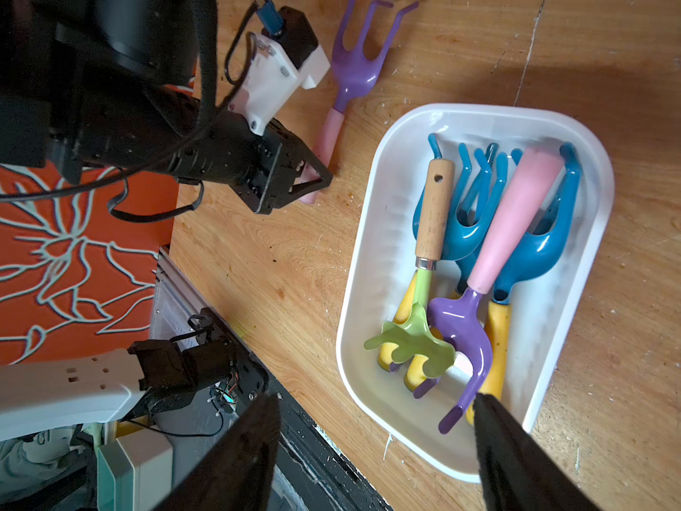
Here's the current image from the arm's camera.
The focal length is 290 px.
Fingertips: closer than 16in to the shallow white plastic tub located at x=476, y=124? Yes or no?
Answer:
yes
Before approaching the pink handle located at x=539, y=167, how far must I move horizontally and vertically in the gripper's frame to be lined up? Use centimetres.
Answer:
10.1cm right, then 4.9cm up
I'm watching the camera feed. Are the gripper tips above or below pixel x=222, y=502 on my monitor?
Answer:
above
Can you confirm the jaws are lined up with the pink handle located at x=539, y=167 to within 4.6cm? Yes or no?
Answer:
no
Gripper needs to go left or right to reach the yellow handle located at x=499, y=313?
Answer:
right
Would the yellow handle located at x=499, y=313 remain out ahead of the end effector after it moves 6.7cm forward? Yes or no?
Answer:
yes
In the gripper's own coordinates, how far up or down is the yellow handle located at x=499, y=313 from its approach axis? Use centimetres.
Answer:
5.4cm down
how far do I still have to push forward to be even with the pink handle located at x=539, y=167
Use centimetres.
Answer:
12.8cm
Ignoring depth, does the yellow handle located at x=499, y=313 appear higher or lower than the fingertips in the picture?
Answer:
higher
